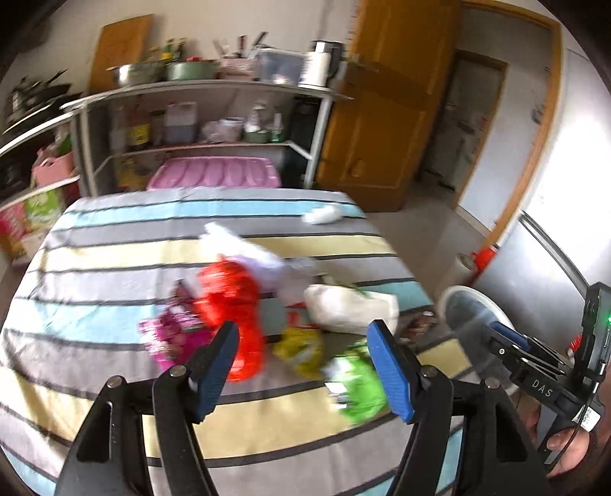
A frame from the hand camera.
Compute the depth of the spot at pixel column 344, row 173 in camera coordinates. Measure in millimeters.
1283 mm
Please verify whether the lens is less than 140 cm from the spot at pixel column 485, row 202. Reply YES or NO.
NO
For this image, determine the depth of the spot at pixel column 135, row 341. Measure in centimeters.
16.7 cm
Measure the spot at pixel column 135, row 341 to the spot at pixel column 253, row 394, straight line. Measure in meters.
0.119 m
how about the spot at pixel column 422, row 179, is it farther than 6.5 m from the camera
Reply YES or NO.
NO
